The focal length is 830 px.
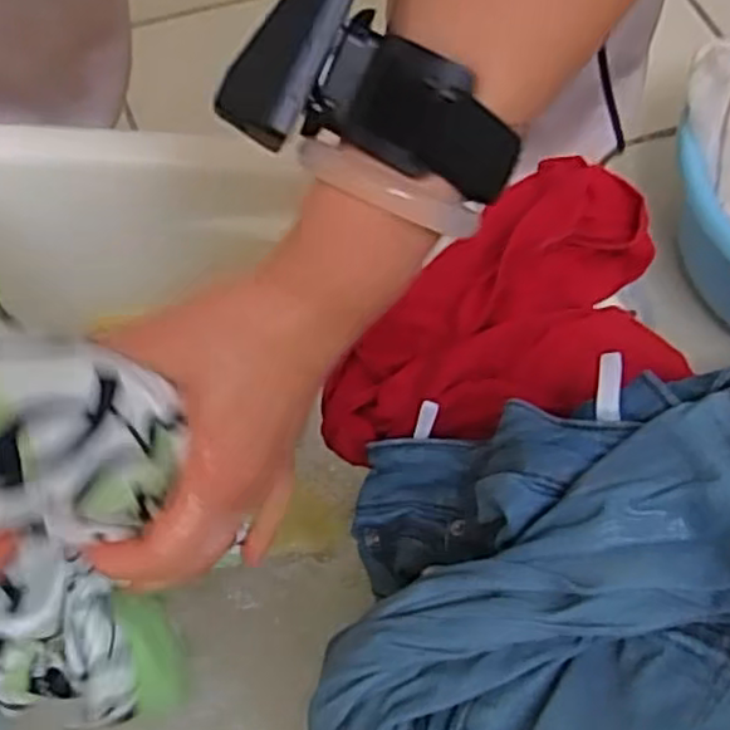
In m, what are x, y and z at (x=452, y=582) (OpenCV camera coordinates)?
(0.032, 0.082, 0.299)

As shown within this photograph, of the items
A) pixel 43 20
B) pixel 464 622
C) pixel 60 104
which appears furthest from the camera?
pixel 60 104

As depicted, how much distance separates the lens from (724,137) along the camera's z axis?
659 millimetres

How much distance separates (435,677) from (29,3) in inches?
20.64

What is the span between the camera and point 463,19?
0.932ft

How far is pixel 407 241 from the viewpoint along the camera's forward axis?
0.30m

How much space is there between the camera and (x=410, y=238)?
30.0 centimetres

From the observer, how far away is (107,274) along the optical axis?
474mm

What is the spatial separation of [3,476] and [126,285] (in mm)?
257

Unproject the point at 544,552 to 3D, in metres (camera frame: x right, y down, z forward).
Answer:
(0.063, 0.068, 0.290)

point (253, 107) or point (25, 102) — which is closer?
point (253, 107)

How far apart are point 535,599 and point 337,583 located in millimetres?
241

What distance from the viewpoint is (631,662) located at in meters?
0.28

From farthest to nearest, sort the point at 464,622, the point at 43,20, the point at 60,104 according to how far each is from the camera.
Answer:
the point at 60,104
the point at 43,20
the point at 464,622

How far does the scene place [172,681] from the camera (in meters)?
0.35

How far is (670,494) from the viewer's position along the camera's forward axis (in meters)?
0.28

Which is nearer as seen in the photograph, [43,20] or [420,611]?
[420,611]

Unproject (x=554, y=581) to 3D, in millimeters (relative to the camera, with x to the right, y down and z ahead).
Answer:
(66, 77, 284)

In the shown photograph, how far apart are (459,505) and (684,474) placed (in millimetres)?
118

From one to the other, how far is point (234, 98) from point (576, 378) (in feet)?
0.66

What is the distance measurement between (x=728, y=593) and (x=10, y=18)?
56.6 centimetres

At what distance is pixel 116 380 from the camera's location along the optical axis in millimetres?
270

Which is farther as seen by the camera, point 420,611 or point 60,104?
point 60,104
